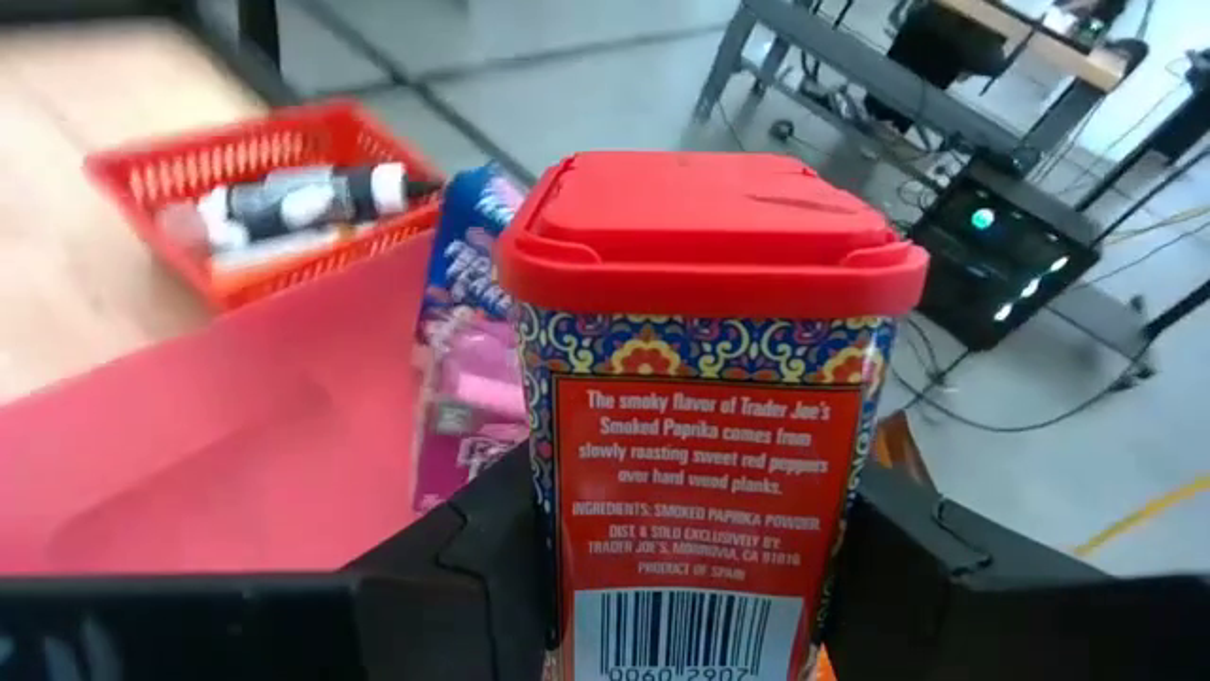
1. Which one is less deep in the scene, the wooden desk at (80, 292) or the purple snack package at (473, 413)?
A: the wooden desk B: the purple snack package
B
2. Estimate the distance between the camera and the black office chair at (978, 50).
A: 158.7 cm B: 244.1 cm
B
